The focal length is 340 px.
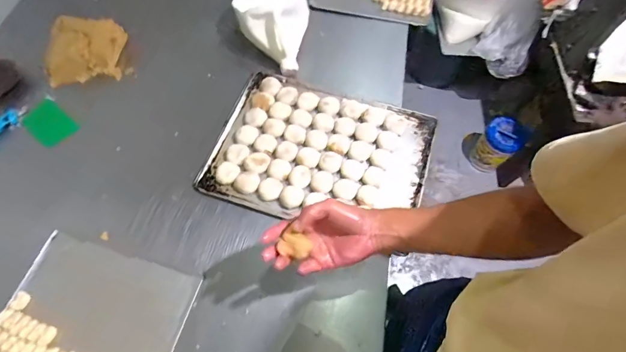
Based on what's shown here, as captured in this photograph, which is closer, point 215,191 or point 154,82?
point 215,191

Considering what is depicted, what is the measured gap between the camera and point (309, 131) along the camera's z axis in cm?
78.1

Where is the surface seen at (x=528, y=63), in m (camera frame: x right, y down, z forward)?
(0.936, -0.487, 1.472)

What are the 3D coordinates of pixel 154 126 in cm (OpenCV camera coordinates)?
(-39.2, -12.3, 84.0)

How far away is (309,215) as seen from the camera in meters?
0.49

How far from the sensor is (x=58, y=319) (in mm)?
672

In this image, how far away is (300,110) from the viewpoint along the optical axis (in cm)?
80.6

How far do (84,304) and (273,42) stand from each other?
0.71 meters

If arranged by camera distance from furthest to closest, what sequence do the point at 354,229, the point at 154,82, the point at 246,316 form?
1. the point at 154,82
2. the point at 246,316
3. the point at 354,229

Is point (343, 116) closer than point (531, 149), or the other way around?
point (343, 116)

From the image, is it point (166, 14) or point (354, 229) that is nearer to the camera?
point (354, 229)

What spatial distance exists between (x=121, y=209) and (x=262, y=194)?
328mm

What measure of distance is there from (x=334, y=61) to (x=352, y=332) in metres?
0.73

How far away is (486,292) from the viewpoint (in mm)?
435

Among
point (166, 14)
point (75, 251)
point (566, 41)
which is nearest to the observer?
point (75, 251)

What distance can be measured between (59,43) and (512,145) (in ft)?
5.67

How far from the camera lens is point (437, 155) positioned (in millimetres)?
1999

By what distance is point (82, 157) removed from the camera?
0.85 metres

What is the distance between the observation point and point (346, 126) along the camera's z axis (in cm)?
78.9

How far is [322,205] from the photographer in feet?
1.62

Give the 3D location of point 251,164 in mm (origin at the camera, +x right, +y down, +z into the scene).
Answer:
(-134, -24, 739)

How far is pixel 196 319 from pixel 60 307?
26.5 centimetres

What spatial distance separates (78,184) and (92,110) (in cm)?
20.3
